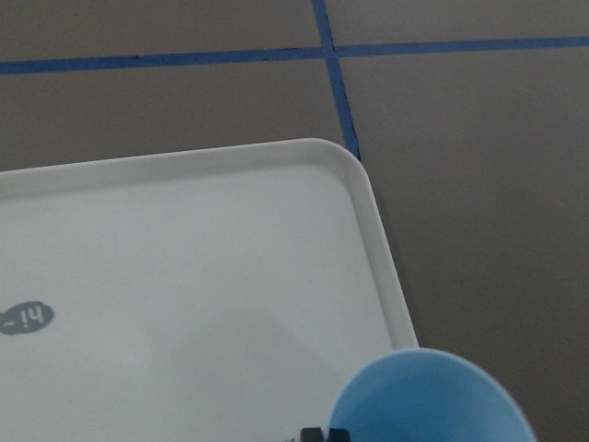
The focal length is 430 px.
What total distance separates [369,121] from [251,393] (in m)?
0.19

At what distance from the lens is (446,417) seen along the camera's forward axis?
0.20 m

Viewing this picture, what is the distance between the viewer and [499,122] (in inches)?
12.32

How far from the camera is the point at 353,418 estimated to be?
0.21 m

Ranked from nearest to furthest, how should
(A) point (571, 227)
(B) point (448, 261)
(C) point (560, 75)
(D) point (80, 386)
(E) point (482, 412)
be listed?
(E) point (482, 412)
(D) point (80, 386)
(B) point (448, 261)
(A) point (571, 227)
(C) point (560, 75)

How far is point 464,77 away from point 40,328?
12.75 inches

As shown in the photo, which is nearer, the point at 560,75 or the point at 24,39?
the point at 24,39

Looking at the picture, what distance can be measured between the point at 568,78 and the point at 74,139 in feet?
1.20

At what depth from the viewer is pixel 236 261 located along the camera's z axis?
251 millimetres

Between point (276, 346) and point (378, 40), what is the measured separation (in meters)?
0.23

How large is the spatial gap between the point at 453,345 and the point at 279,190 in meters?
0.14

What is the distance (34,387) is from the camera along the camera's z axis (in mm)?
215

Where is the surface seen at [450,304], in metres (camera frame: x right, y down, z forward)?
(0.095, 0.050, 0.263)

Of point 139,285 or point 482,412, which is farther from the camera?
point 139,285

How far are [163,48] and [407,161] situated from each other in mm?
183

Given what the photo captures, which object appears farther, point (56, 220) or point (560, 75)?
point (560, 75)

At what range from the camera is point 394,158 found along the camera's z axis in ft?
0.95

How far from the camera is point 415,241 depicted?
273 mm

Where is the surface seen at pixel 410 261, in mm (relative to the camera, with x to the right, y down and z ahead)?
(73, 24, 268)

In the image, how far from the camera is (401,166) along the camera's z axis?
289mm

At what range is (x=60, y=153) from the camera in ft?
0.85

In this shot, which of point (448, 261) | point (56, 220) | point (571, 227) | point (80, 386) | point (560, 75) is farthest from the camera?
point (560, 75)

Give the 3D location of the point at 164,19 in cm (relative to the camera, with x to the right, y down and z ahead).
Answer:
(-9.2, -14.3, 30.0)
